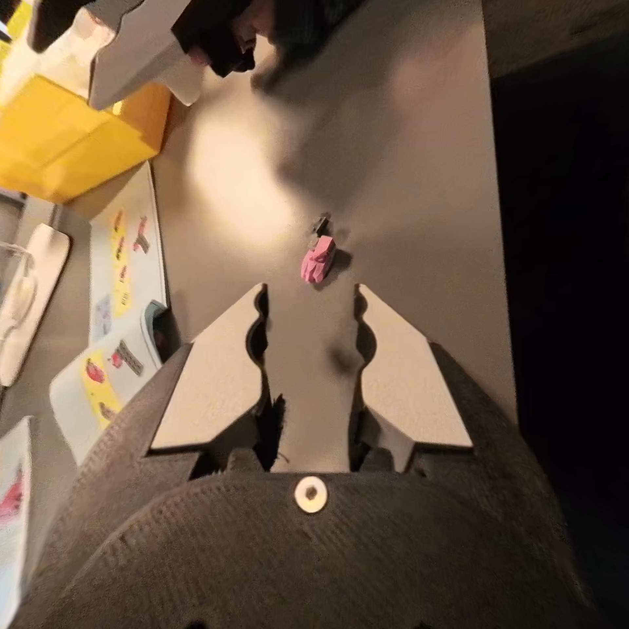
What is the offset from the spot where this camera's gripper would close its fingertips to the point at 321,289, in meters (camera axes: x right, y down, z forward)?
(0.004, -0.001, 0.015)

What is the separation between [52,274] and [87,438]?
0.27m

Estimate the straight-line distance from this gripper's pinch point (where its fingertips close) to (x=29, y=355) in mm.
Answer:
441

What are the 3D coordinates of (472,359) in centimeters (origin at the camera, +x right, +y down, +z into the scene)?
(7.3, 2.1, 12.2)

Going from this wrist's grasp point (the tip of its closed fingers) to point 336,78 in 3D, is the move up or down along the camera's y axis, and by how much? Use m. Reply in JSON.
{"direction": "up", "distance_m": 0.161}

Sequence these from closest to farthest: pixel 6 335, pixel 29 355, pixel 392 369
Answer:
pixel 392 369 → pixel 29 355 → pixel 6 335

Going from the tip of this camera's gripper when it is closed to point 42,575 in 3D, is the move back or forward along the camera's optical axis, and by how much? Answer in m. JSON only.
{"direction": "back", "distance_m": 0.108}

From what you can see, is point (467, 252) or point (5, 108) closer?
point (467, 252)

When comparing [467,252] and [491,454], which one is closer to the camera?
[491,454]

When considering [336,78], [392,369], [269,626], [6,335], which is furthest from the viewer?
[6,335]

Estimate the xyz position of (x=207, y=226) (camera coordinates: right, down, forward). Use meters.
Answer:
(-0.095, -0.078, 0.234)

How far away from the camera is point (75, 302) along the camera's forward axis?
0.33m

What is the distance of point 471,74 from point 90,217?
1.453 ft

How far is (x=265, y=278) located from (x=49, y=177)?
1.259 ft

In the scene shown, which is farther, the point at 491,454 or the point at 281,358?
the point at 281,358

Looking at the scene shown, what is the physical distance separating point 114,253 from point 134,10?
9.09 inches

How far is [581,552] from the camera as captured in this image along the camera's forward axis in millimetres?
133

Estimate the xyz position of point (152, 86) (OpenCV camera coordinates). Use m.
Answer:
(-0.171, -0.240, 0.278)

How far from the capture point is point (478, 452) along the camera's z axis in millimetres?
61

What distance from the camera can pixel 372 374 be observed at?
8.1 cm

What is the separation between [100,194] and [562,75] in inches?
19.57

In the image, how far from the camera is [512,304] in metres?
0.12

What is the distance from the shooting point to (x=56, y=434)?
0.28 meters

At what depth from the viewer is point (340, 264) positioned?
0.16 m

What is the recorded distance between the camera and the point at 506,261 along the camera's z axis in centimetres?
12.6

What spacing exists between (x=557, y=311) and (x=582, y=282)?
0.64 inches

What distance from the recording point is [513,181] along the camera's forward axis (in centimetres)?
13.2
